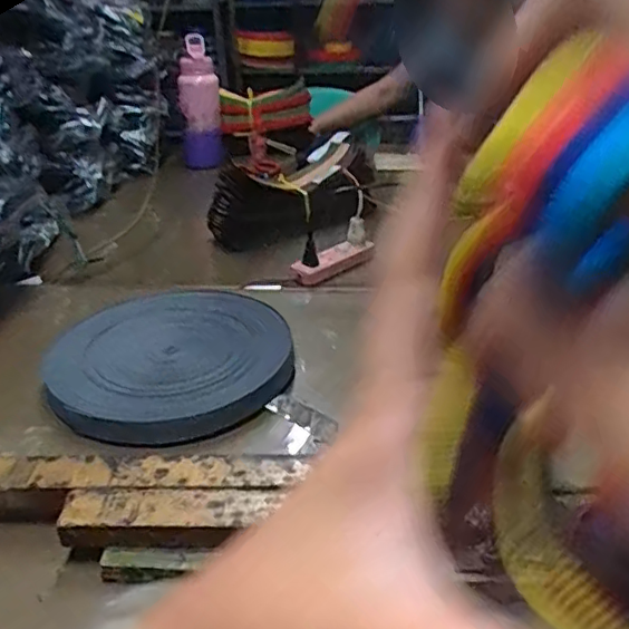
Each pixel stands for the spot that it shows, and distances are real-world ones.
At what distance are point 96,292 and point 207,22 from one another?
47.88 inches

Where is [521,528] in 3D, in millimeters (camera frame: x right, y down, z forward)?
(34, 35, 108)

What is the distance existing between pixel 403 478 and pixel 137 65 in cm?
122.6

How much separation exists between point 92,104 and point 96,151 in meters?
0.082

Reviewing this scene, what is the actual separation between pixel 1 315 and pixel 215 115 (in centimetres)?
71.5

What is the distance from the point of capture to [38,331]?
1016mm

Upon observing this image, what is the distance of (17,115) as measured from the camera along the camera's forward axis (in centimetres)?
84.6

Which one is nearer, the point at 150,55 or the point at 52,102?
the point at 52,102

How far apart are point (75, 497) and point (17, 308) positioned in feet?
1.712

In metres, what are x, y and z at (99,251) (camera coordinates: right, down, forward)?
(-0.334, -0.098, 1.014)

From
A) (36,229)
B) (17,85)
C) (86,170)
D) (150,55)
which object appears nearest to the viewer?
(17,85)

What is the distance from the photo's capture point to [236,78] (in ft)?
8.076

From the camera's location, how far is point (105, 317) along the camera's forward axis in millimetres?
782

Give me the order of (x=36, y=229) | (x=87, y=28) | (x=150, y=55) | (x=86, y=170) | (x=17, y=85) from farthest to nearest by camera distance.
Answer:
(x=150, y=55), (x=86, y=170), (x=87, y=28), (x=36, y=229), (x=17, y=85)

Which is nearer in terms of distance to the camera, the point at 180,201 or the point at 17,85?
the point at 17,85

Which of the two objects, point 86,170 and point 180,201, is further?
point 180,201

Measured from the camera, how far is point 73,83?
996mm

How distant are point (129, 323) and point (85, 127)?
47.1cm

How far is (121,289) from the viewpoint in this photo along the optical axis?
117.4 cm

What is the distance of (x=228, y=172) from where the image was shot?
1017 millimetres

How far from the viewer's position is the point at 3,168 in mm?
812

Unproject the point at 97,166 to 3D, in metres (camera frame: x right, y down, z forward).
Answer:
(-0.387, -0.264, 1.161)

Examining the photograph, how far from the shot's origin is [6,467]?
0.541 meters
